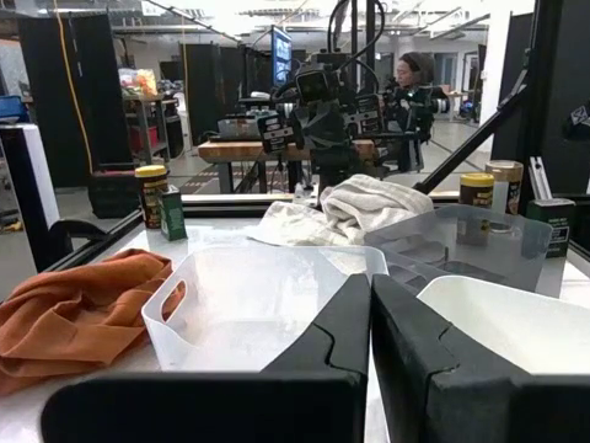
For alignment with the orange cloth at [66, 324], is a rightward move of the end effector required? no
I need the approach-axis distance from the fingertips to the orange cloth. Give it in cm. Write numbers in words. nineteen centimetres
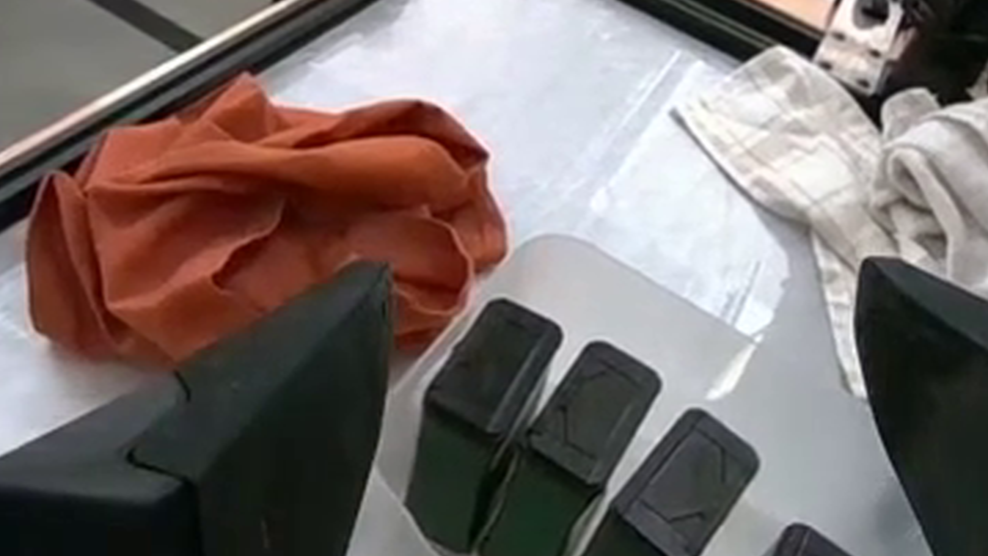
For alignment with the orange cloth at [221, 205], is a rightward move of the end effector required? no
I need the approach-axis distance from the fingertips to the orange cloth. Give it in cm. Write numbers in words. twenty-five centimetres
